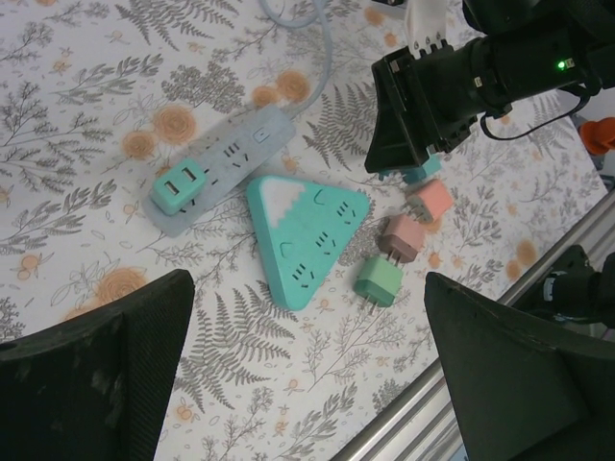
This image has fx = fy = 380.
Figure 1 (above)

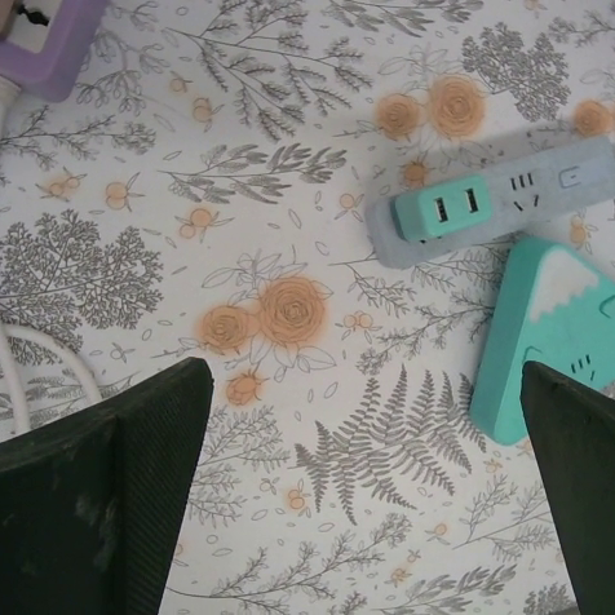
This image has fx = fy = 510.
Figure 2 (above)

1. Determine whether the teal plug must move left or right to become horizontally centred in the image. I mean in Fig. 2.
left
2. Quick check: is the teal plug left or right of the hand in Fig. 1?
left
